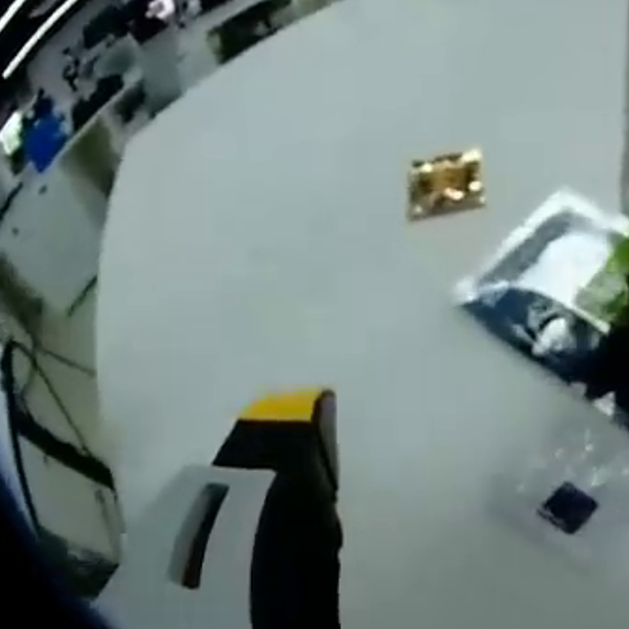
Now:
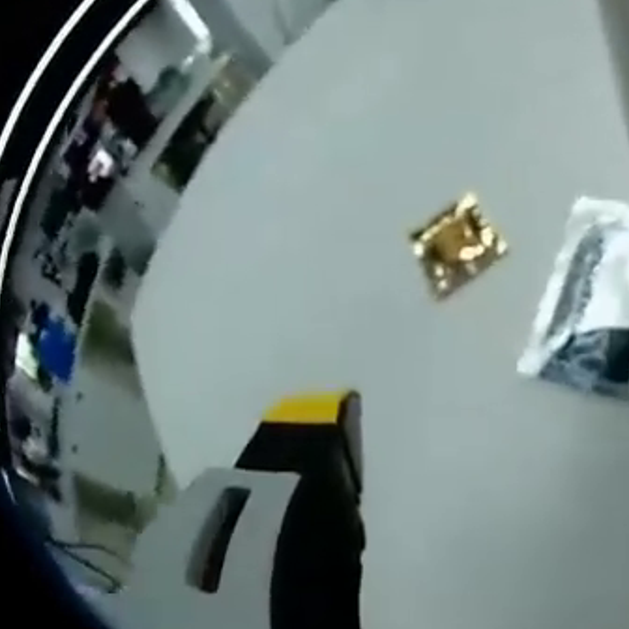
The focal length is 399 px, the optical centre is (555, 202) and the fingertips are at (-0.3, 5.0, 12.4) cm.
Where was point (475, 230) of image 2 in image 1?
[467, 179]
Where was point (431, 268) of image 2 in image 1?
[415, 194]
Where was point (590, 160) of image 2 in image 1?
[584, 160]
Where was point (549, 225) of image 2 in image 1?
[528, 197]
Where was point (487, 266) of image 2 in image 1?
[462, 209]
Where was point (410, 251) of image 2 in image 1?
[406, 175]
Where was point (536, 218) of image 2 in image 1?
[520, 187]
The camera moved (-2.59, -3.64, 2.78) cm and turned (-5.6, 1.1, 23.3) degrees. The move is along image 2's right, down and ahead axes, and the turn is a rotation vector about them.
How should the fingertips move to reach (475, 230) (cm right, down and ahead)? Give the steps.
In image 1: (467, 179)
Lens distortion: small
With the camera's turn undone = (467, 179) rotated by (5.6, -1.1, -23.3) degrees = (449, 179)
Shift in y = 179 − 230 = -51 px
Pixels from centre = 179 − 202 = -23 px
Depth = (focal length × move down − pixels from centre × move ahead) ÷ shift = (399 × (-3.64) − (-23) × 2.78) ÷ (-51) = (-1452.36 − (-63.94)) ÷ (-51) = -1388.42 ÷ (-51) = 27.2 cm
Right of the camera = (x − centre x) × depth ÷ focal length = (475 − 555) × 27.2 ÷ 399 = -5.5 cm
Down from the camera = (y − centre y) × depth ÷ focal length = (230 − 202) × 27.2 ÷ 399 = 1.9 cm
From the fingertips = (right, down, depth) − fingertips = (-5.5, 1.9, 27.2) − (-0.3, 5.0, 12.4) = (-5.2, -3.1, 14.8) cm
Between the fingers? no
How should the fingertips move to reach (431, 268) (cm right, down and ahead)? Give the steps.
In image 1: (415, 194)
Lens distortion: small
With the camera's turn undone = (415, 194) rotated by (5.6, -1.1, -23.3) degrees = (407, 214)
Shift in y = 214 − 268 = -54 px
Pixels from centre = 214 − 202 = 12 px
Depth = (focal length × move down − pixels from centre × move ahead) ÷ shift = (399 × (-3.64) − 12 × 2.78) ÷ (-54) = (-1452.36 − 33.36) ÷ (-54) = -1485.72 ÷ (-54) = 27.5 cm
Right of the camera ≈ -8.9 cm
Down from the camera ≈ 4.8 cm
From the fingertips = (right, down, depth) − fingertips = (-8.9, 4.8, 27.5) − (-0.3, 5.0, 12.4) = (-8.6, -0.2, 15.1) cm
Between the fingers? no
